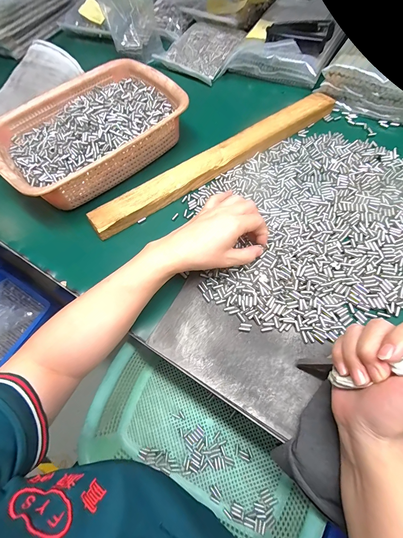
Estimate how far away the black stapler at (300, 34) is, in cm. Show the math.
Endpoints: (265, 38), (331, 38)
Real size: about 11.9 cm
Size in the image = 331 - 265 = 66 px
Focal length: about 260 px
Depth = focal length * real size / size in the image = 260 * 11.9 / 66 = 46.9 cm
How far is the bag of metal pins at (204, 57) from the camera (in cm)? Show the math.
Endpoints: (153, 58), (244, 32)
Real size: about 20.4 cm
Size in the image = sqrt((244 - 153)^2 + (58 - 32)^2) = 95 px
Depth = focal length * real size / size in the image = 260 * 20.4 / 95 = 55.8 cm
